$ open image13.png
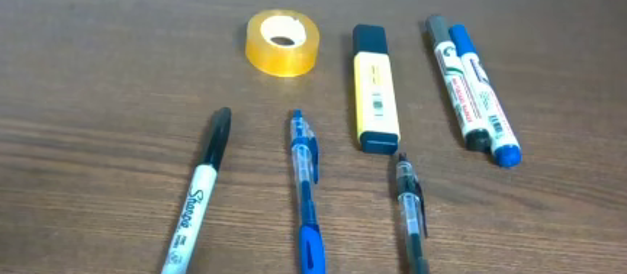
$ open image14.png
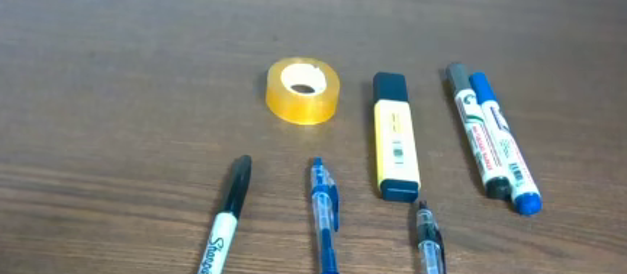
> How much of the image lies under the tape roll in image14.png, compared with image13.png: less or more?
less
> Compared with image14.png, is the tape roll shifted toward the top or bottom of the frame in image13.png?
top
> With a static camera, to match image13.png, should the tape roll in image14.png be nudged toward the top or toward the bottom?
toward the top
